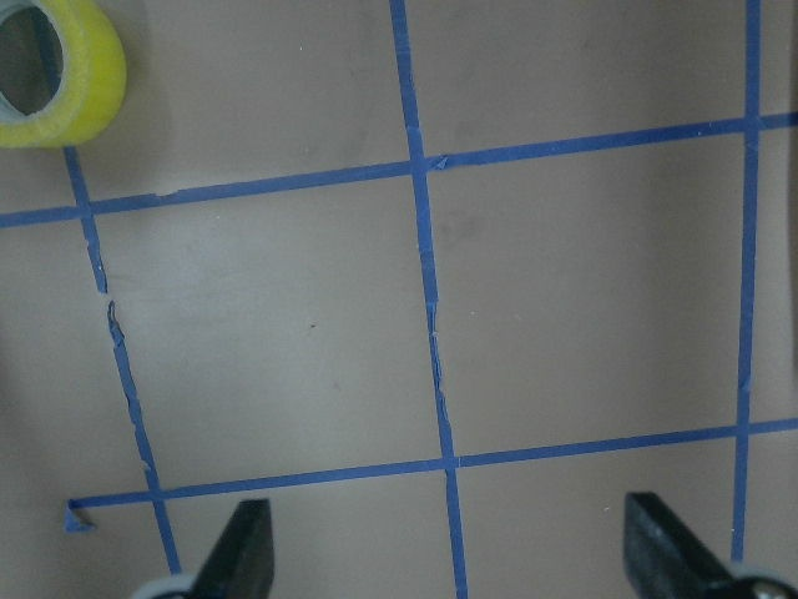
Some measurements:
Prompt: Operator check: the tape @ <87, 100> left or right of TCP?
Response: left

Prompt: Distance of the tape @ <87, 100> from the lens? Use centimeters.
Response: approx. 36.4 centimetres

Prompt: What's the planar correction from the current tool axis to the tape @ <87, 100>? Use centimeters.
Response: left 21.0 centimetres, then up 15.9 centimetres

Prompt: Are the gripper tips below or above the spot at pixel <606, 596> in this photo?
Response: above

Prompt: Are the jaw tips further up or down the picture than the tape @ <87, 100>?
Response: down

